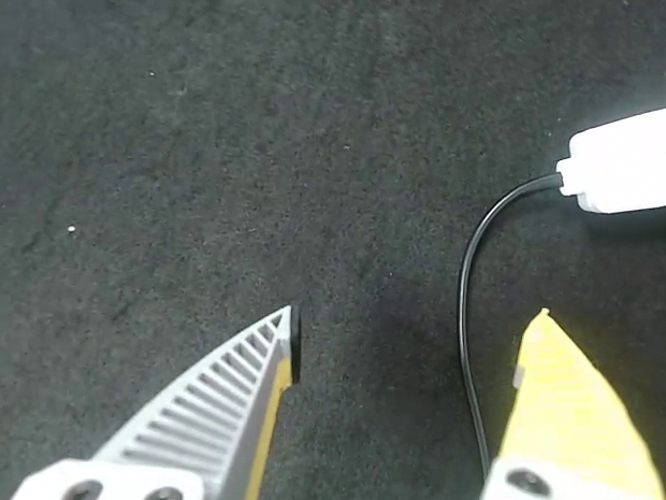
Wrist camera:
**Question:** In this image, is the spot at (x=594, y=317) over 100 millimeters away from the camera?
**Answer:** Yes.

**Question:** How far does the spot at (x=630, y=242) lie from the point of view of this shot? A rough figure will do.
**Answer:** ~170 millimeters.

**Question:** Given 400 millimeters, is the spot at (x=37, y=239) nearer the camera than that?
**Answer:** Yes.

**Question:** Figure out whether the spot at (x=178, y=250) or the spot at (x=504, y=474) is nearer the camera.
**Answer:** The spot at (x=504, y=474).

